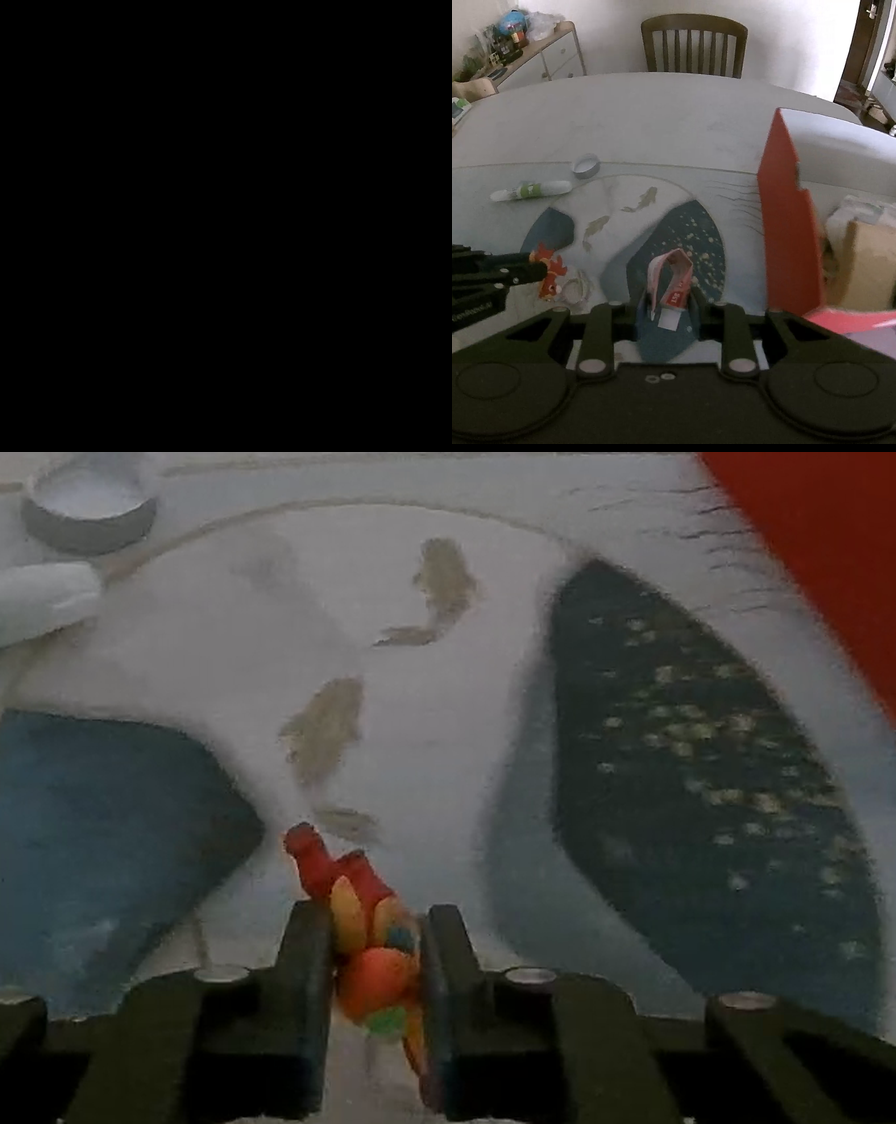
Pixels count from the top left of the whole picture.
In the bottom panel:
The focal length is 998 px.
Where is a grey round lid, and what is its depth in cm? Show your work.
Location: (90, 494)
Opposite edges: (24, 524), (151, 481)
Span in the image = √((151 - 24)² + (524 - 481)²) = 134 px
Physical span ≈ 3.8 cm
Distance from the camera = focal length × physical span / span in the image = 998 × 3.8 / 134 = 28.3 cm
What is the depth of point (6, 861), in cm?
20.3
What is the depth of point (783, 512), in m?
0.320
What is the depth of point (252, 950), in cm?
20.2
